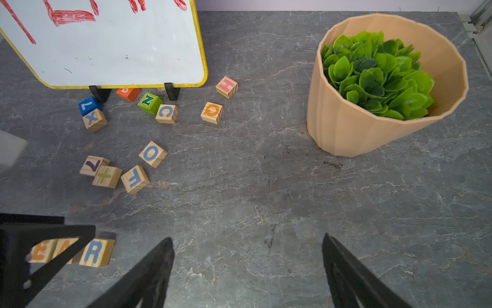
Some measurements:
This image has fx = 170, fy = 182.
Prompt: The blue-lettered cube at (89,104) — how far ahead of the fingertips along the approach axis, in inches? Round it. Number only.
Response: 10

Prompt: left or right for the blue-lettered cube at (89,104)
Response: left

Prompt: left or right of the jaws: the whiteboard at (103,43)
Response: left

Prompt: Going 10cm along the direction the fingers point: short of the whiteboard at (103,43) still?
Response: Yep.

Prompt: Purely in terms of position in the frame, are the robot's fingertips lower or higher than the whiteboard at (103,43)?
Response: Lower.

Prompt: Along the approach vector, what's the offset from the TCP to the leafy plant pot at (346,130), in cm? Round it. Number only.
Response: 12

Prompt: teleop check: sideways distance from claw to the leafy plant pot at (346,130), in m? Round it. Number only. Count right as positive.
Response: 0.11

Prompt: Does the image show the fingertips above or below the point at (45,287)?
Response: Above.

